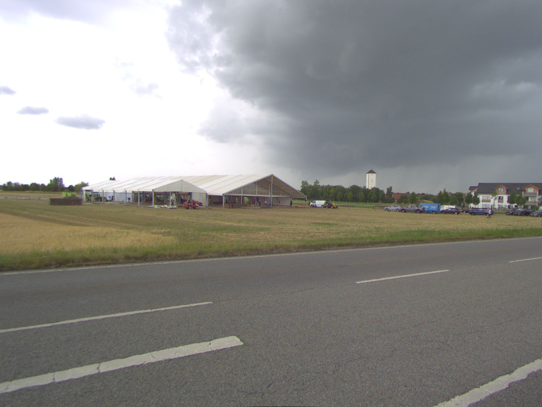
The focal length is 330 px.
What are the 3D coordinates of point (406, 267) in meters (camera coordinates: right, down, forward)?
(3.30, 1.48, 7.98)

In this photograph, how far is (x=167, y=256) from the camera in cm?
905

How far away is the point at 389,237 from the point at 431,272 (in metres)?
6.32

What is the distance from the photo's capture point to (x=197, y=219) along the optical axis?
110 feet

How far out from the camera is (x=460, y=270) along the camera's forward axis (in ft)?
25.2

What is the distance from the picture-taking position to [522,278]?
673 cm

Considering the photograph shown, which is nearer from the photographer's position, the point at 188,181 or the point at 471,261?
the point at 471,261

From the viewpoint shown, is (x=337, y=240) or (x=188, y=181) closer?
(x=337, y=240)

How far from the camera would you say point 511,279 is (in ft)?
22.1

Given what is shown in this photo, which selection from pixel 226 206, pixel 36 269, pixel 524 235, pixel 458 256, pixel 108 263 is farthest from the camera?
pixel 226 206

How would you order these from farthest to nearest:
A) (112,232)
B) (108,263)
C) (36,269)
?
(112,232), (108,263), (36,269)

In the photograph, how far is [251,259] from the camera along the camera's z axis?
8.87 meters

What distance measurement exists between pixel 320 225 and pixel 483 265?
22.1 metres

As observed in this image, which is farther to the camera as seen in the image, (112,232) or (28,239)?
(112,232)

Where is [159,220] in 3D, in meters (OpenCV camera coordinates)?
(-9.92, 1.47, 30.17)

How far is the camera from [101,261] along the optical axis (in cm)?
818

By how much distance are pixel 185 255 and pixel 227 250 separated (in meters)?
1.27

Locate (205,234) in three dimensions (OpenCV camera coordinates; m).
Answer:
(-3.82, 1.72, 19.67)

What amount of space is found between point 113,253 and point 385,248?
8455 mm

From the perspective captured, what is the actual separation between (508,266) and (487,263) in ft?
1.82

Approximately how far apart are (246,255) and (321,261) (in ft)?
7.38

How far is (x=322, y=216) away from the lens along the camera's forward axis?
1738 inches

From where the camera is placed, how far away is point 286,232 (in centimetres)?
2206
